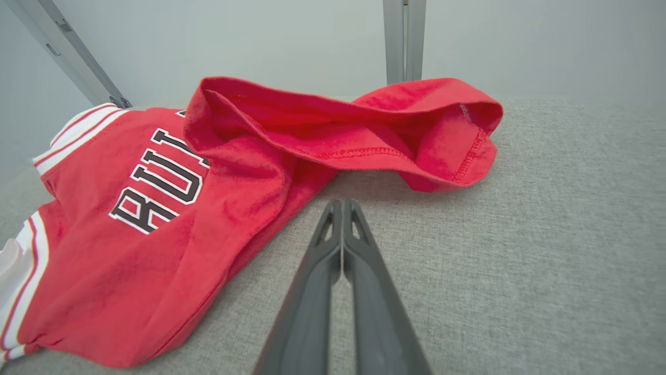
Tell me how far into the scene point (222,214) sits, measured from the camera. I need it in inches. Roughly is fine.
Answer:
6 inches.
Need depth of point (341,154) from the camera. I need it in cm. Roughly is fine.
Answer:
15 centimetres.
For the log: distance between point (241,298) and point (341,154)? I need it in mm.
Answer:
100 millimetres.
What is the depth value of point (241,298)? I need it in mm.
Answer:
146 millimetres.
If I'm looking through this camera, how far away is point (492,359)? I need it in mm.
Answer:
107 millimetres.
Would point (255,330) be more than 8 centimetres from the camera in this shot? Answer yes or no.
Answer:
Yes.
